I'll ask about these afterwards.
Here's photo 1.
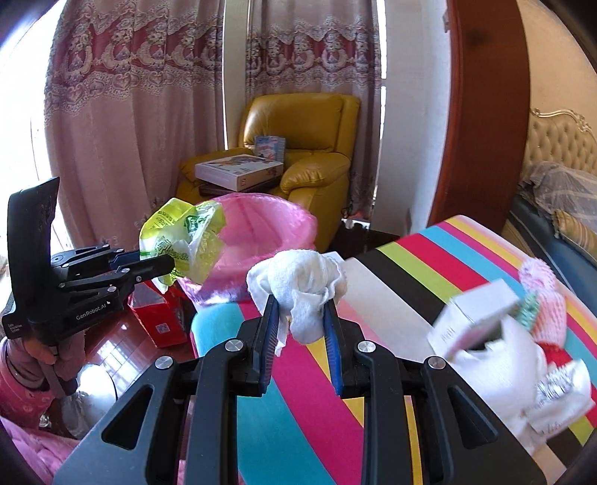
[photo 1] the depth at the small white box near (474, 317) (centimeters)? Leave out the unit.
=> 14.7
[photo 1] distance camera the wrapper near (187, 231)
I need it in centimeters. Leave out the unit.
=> 19.3
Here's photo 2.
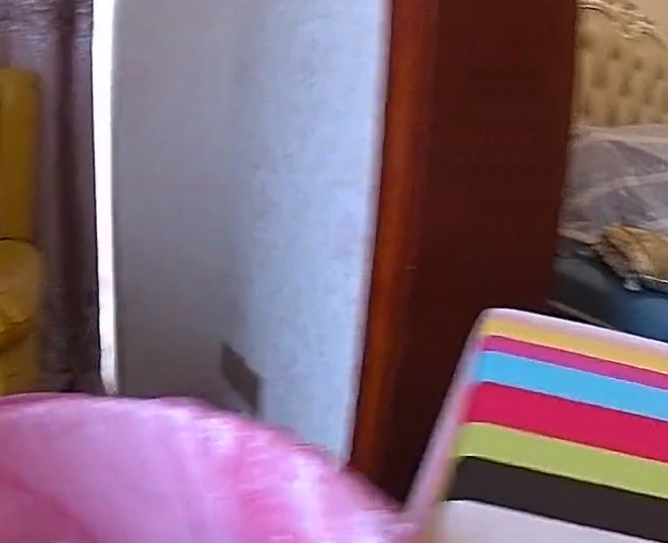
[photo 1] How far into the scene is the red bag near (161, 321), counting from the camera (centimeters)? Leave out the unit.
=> 80.7
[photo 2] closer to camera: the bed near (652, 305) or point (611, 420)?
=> point (611, 420)
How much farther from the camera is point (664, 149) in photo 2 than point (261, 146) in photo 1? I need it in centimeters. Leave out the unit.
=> 58.6
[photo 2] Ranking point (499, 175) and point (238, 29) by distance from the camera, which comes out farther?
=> point (238, 29)
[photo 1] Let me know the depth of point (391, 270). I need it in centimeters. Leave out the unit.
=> 30.7
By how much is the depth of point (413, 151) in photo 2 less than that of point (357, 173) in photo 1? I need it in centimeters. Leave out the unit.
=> 92.9
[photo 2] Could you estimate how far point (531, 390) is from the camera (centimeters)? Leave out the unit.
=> 43.5
